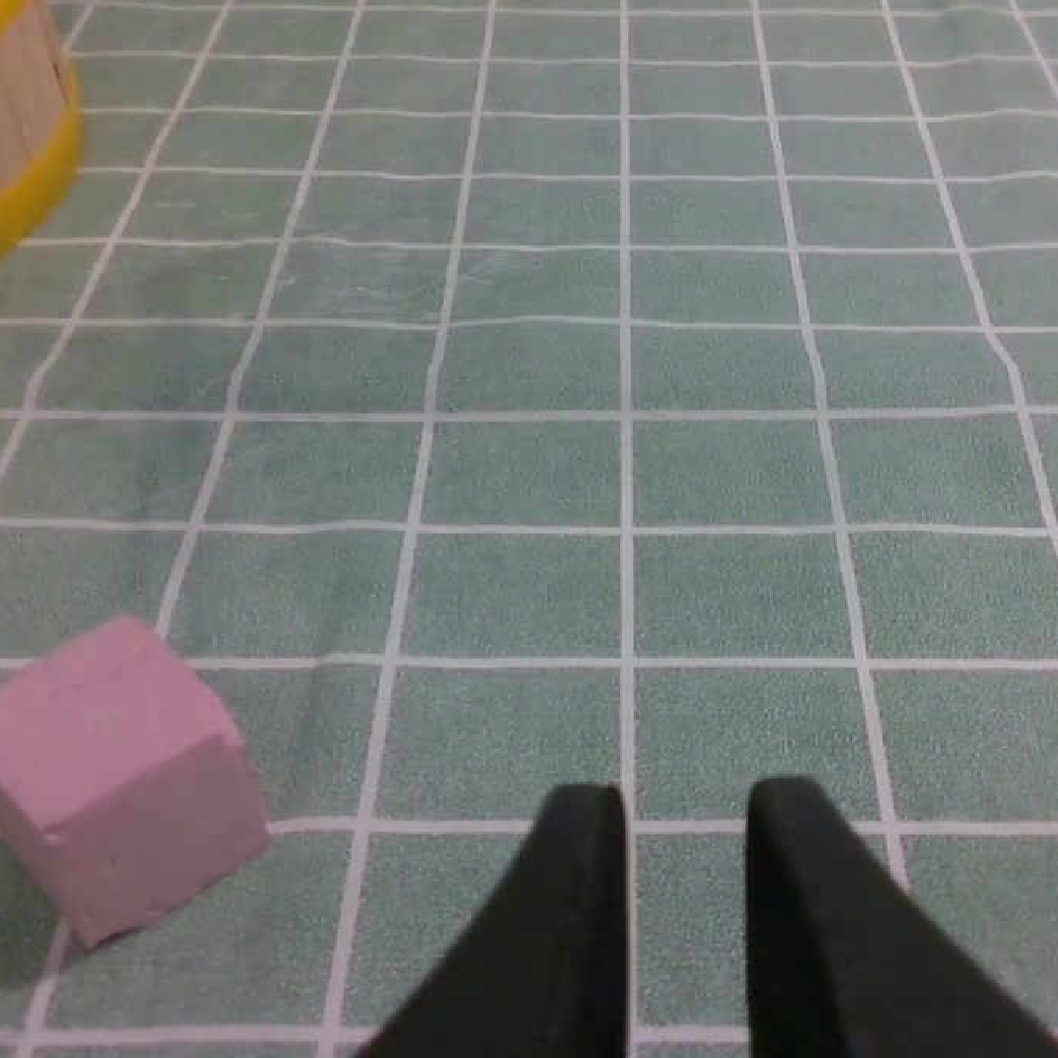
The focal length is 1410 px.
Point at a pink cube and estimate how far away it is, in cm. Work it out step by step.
Location: (100, 740)
Opposite edges: (50, 654), (183, 903)
Apparent size = √((183 - 50)² + (903 - 654)²) = 282 px
Actual size ≈ 4.3 cm
Distance = focal length × actual size / apparent size = 1410 × 4.3 / 282 = 21.5 cm
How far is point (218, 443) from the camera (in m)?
0.303
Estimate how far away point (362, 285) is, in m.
0.346
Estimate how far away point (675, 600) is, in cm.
26.9
